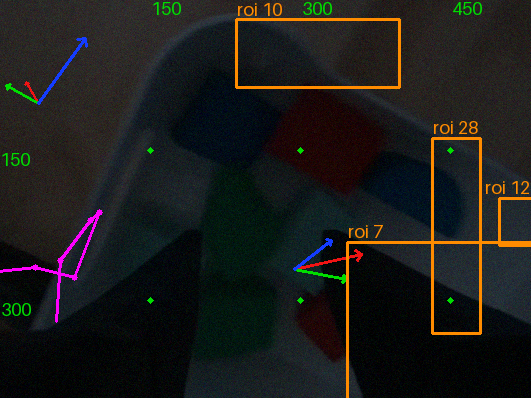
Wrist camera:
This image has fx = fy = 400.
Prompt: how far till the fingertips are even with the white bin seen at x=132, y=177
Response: Something like 2.6 cm.

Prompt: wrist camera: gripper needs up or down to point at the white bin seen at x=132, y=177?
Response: The gripper should go up.

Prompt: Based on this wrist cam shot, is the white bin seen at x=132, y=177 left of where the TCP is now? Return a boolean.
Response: True

